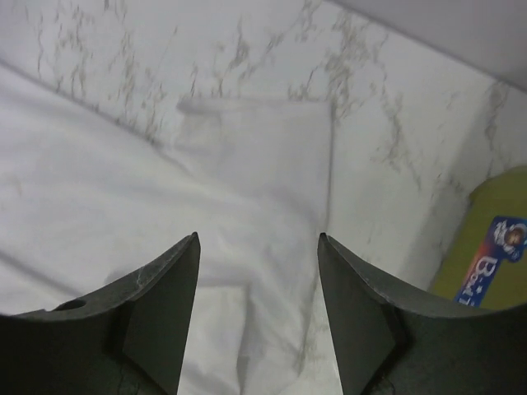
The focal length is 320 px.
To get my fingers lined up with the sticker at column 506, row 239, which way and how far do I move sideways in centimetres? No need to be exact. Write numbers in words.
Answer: eighteen centimetres to the right
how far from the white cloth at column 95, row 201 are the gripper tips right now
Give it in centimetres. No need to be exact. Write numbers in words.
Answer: twenty-five centimetres
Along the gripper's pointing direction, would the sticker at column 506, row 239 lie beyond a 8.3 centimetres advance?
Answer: no
